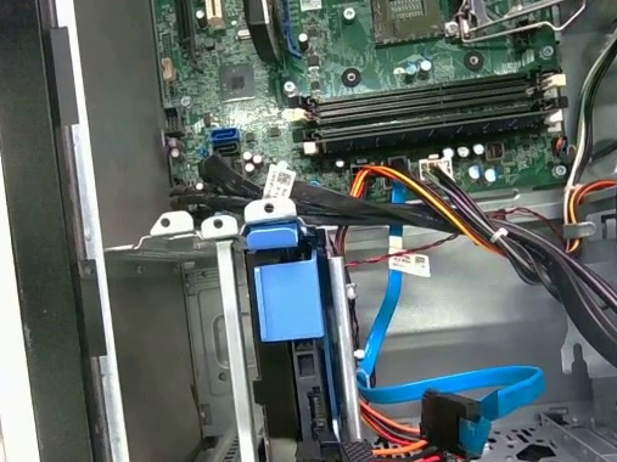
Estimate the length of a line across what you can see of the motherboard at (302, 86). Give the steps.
Real size ≈ 23.9 cm
Edges: (161, 86), (560, 86)
Apparent size = 560 - 161 = 399 px
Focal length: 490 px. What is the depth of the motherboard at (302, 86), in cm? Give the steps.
Distance = focal length · real size / apparent size = 490 · 23.9 / 399 = 29.4 cm
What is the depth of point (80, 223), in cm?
15.6
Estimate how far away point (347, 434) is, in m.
0.171
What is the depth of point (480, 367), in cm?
31.4
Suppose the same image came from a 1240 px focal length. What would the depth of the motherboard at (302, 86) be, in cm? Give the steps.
Distance = focal length · real size / apparent size = 1240 · 23.9 / 399 = 74.3 cm
